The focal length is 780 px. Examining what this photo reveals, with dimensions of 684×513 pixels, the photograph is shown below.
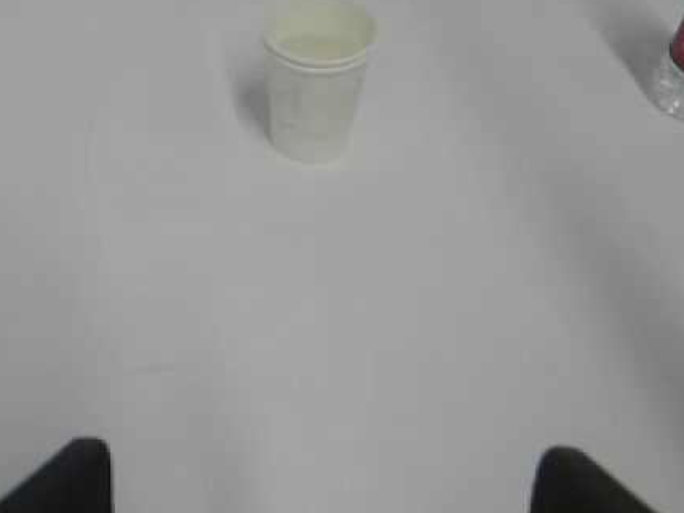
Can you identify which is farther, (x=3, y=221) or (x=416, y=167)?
(x=416, y=167)

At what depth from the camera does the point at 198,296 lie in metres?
0.423

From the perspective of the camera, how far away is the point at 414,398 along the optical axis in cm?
39.4

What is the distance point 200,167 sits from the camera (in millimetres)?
489

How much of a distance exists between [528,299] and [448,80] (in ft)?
0.650

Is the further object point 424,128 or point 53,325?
point 424,128

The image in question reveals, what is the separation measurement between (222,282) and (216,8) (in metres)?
0.267

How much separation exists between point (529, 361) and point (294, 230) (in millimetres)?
152

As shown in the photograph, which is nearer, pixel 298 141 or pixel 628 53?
pixel 298 141

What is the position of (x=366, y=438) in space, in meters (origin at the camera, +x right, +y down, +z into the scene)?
(0.012, 0.088, 0.377)

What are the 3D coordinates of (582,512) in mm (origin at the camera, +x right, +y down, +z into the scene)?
(30, 32, 101)

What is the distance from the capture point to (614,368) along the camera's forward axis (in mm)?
417

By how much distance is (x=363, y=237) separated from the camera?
0.463 meters

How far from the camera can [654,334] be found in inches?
17.08

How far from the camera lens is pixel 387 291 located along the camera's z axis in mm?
437

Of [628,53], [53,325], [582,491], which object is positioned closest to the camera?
[582,491]

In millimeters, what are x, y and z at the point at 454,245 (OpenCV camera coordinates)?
(66, -7, 465)

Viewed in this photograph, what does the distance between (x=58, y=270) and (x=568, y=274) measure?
28.7 centimetres

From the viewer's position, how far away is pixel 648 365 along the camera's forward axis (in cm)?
42.1

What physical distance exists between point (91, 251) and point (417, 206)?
19.4cm

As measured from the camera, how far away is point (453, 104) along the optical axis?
55.1 cm

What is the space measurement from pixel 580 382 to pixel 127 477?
230 mm

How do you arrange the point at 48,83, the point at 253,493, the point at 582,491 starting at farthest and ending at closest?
the point at 48,83 > the point at 253,493 > the point at 582,491
